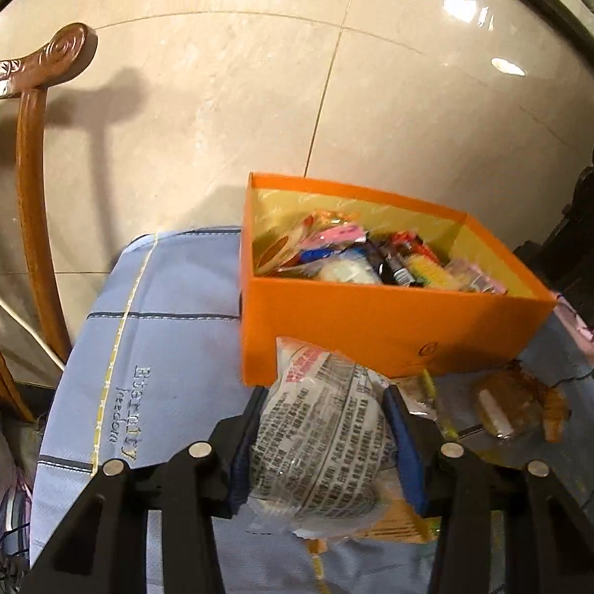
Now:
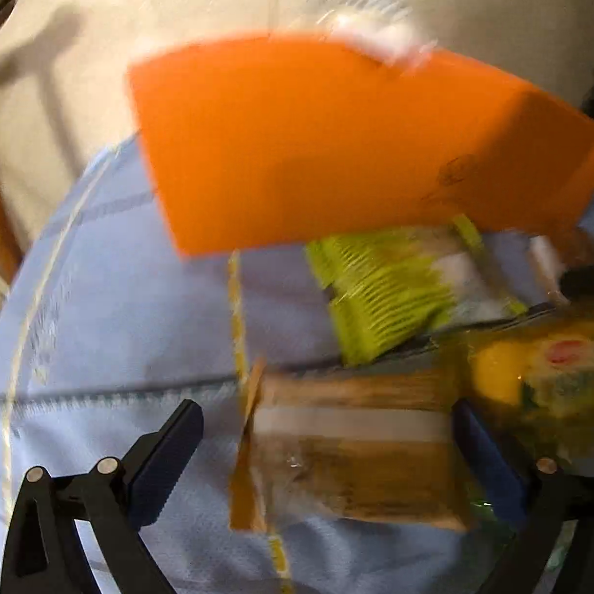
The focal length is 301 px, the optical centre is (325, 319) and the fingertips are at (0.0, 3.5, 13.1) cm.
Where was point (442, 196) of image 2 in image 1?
[416, 362]
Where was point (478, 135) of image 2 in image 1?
[445, 330]
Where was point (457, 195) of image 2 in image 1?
[425, 361]
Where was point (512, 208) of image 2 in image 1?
[462, 362]
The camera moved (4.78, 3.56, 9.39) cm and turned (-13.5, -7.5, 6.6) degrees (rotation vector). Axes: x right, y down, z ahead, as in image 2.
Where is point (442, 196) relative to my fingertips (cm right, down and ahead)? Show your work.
In image 1: (416, 362)
Lens distortion: too large to triangulate
Depth ≈ 14.9 cm
Right of the camera ≈ 6.5 cm
Down from the camera ≈ -6.9 cm
Offset = (right, down, depth) - fingertips = (6.5, -6.9, 14.9) - (0.0, 3.5, 13.1) = (6.5, -10.4, 1.8) cm
Is that point where the fingertips would close? no
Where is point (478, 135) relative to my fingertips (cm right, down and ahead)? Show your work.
In image 1: (445, 330)
Lens distortion: too large to triangulate
Depth ≈ 11.6 cm
Right of the camera ≈ 7.7 cm
Down from the camera ≈ -9.3 cm
Offset = (right, down, depth) - fingertips = (7.7, -9.3, 11.6) - (0.0, 3.5, 13.1) = (7.7, -12.8, -1.5) cm
Is that point where the fingertips would close? no
